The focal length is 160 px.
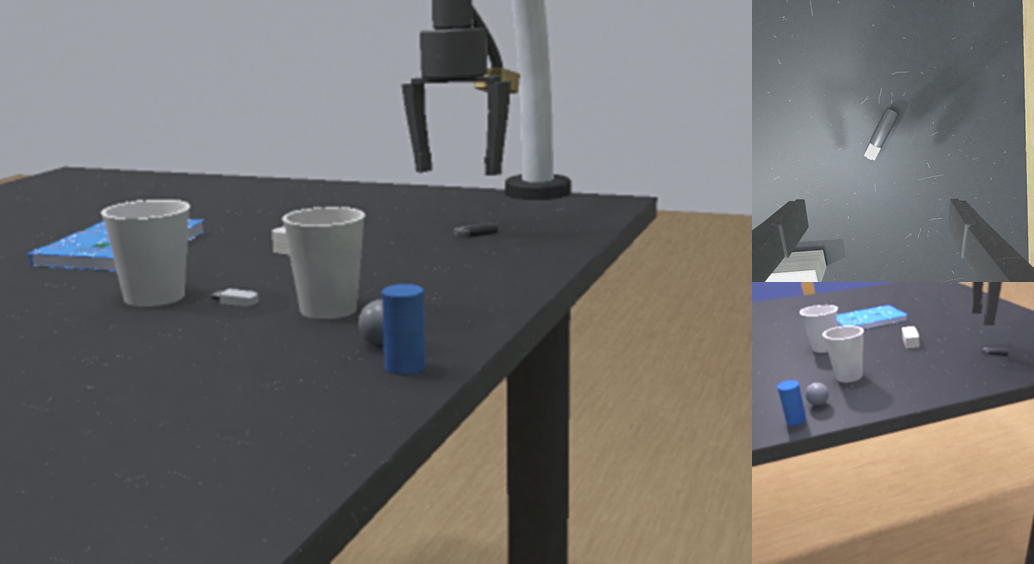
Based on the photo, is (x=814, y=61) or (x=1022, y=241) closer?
(x=814, y=61)

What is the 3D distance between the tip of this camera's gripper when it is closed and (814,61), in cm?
13.9

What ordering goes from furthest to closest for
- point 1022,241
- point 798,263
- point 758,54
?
point 1022,241, point 798,263, point 758,54

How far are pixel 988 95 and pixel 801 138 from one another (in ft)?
0.643

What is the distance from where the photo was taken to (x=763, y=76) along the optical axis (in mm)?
144

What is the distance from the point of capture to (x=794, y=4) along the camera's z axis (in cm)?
13.0

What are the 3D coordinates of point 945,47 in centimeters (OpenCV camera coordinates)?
(4.8, -8.6, 14.6)

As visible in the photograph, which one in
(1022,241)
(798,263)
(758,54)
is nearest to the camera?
(758,54)

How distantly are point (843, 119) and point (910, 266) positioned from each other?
0.723ft

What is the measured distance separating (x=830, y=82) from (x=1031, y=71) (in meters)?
1.381

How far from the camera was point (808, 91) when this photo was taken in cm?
14.9

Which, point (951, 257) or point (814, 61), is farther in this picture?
point (951, 257)

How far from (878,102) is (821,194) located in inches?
4.84

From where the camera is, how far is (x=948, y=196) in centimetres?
19.2

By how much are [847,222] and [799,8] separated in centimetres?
22.0

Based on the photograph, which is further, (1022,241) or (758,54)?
(1022,241)

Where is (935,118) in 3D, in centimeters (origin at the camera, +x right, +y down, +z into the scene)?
(4.4, -2.3, 16.4)

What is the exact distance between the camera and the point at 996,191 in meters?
0.195

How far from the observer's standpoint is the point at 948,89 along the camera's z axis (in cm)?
15.6

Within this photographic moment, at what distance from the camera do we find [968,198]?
19.5cm

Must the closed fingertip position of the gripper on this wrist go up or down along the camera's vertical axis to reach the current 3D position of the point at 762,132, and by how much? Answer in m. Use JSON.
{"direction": "up", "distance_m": 0.054}

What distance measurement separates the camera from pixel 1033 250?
1513 mm

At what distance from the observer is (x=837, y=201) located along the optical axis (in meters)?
0.185

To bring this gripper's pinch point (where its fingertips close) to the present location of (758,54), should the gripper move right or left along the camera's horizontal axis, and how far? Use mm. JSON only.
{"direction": "left", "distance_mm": 109}

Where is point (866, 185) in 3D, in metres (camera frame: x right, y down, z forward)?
(-0.030, 0.051, 0.181)

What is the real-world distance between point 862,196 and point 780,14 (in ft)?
0.616

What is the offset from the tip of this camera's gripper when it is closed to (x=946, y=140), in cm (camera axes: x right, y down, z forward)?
(6.8, -4.6, 7.4)
